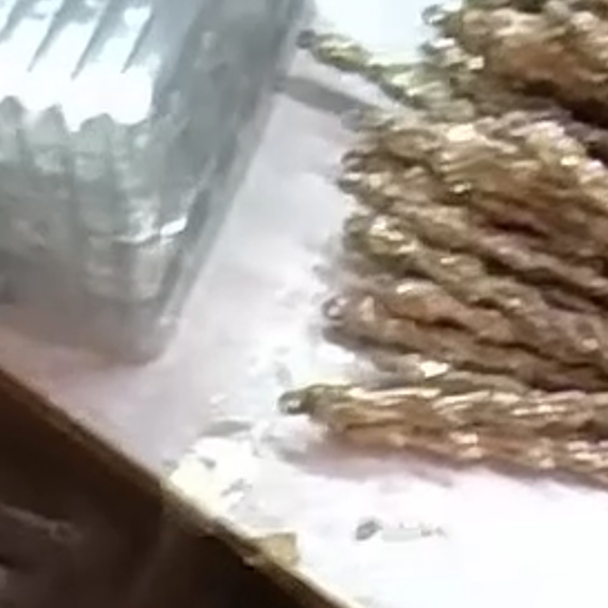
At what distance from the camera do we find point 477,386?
1.387 feet

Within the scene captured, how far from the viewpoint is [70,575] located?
2.161 ft

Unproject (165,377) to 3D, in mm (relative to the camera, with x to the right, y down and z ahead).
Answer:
(-42, 23, 441)

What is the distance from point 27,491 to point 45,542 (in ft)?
0.217

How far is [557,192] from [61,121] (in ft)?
0.456

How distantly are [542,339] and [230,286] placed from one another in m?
0.100

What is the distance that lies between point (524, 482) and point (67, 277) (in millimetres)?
147

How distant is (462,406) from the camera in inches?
16.24

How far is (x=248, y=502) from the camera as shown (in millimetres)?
415

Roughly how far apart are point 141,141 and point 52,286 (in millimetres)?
65

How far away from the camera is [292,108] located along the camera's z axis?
0.506m

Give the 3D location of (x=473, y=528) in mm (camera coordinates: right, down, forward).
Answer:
(48, 64, 408)

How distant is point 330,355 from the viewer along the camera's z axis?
44.3 centimetres

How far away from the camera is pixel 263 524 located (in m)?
0.412

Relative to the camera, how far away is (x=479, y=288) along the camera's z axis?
43.5 centimetres

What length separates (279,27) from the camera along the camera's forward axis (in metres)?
0.482

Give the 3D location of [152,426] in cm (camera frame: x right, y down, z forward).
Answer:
(-4.5, 3.7, 43.0)
